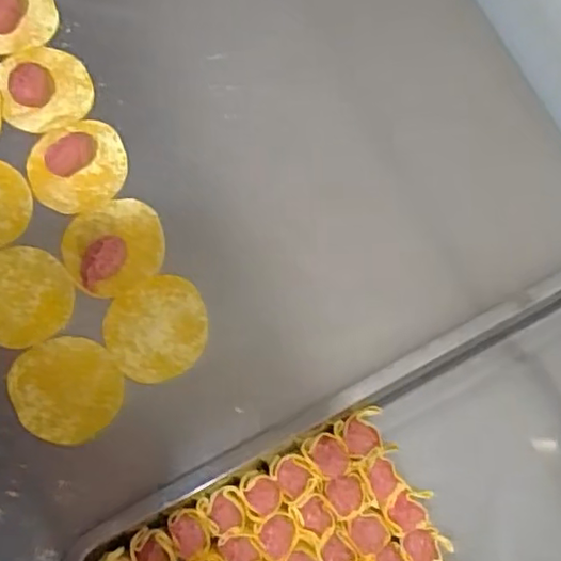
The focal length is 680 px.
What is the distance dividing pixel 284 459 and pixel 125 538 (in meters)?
0.128

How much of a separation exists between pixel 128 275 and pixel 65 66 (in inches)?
8.16

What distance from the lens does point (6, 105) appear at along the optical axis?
588 millimetres

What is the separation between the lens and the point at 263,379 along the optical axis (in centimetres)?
55.8

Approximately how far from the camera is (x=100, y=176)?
57.8 cm

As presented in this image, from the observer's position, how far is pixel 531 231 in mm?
711

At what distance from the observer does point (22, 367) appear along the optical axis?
1.736 feet

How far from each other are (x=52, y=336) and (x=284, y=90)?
1.008 feet

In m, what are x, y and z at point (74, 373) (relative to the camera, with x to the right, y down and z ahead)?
(-0.163, 0.074, 0.528)

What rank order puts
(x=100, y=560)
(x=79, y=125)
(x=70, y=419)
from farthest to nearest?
(x=79, y=125) > (x=70, y=419) > (x=100, y=560)

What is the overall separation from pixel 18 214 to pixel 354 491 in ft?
1.152

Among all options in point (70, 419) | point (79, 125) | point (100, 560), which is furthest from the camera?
point (79, 125)

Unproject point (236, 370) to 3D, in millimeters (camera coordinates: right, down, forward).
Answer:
(-37, 75, 556)

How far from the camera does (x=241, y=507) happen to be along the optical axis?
489 mm

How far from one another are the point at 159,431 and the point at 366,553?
0.180 meters

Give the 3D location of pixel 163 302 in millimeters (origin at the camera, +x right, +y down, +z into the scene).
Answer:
(-96, 18, 553)

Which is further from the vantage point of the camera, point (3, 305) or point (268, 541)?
point (3, 305)

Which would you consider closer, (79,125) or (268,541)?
(268,541)

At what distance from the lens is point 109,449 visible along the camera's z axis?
0.517 m

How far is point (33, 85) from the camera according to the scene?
576 mm

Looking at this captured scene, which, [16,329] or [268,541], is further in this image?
[16,329]

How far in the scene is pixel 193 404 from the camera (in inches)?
21.08

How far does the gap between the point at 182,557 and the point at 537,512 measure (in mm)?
646
